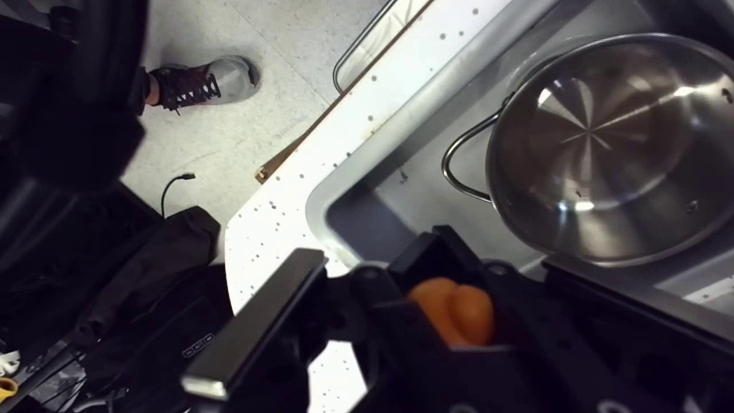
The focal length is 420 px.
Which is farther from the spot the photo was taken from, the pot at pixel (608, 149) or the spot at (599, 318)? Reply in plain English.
Of the pair the pot at pixel (608, 149) and the spot at (599, 318), the one farther out is the pot at pixel (608, 149).
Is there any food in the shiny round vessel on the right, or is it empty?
It looks empty, with no food in it.
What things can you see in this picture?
a metal pot, a sink, a speckled white countertop, a shoe, a cable, black bags or fabric, gripper parts
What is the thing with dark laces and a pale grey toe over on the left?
a shoe
